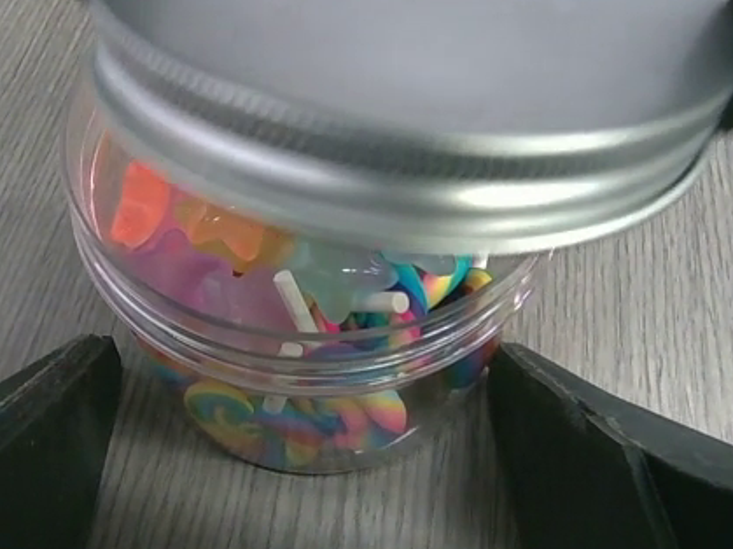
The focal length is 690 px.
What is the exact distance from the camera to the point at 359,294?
0.317 ft

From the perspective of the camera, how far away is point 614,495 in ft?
0.300

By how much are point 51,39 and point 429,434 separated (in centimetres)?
15.9

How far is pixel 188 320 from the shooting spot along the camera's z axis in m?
0.101

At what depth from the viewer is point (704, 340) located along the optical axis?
165 millimetres

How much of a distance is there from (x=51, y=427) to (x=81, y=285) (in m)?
0.062

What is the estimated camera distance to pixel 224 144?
0.223ft

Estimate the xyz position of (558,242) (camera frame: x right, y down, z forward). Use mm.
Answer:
(20, -3, 73)

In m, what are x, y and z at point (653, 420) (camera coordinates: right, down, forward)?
(0.041, 0.021, 0.100)

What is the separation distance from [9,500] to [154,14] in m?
0.067

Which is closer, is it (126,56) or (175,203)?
(126,56)

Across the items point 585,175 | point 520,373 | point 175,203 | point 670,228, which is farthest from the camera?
point 670,228

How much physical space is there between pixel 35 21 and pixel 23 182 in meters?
0.062

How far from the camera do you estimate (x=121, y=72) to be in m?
0.073

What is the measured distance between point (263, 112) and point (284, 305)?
3.7 centimetres

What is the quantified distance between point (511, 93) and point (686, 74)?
2.1 centimetres

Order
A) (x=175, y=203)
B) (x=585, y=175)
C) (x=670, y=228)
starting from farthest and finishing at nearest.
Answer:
1. (x=670, y=228)
2. (x=175, y=203)
3. (x=585, y=175)

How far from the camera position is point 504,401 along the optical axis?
0.459 ft

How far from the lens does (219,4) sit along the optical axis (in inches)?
3.14

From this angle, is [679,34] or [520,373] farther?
[520,373]

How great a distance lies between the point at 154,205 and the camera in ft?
0.317

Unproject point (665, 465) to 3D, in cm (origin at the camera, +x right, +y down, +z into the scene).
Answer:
(3.5, 2.3, 8.3)

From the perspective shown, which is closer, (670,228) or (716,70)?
(716,70)
